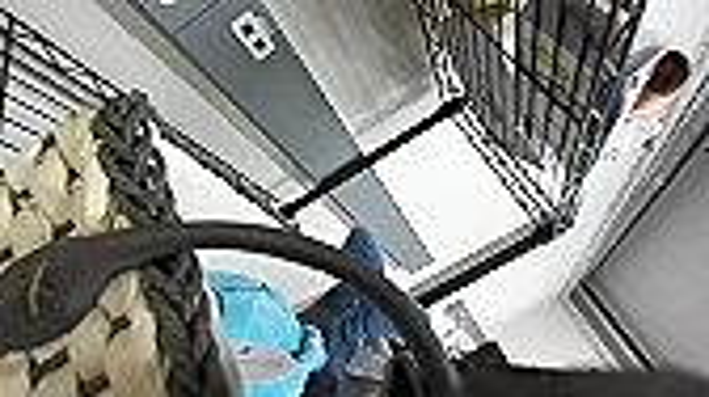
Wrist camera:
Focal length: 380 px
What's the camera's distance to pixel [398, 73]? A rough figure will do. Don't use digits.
seventy-four centimetres
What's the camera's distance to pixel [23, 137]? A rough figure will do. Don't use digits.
fifty-two centimetres
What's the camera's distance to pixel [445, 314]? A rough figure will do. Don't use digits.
two hundred fifty-one centimetres
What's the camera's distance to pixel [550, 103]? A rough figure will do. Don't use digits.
forty-one centimetres
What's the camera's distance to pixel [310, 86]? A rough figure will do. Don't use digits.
sixty-three centimetres
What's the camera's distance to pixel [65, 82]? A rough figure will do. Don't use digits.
fifty centimetres
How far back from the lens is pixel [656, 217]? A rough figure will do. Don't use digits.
two hundred forty-eight centimetres
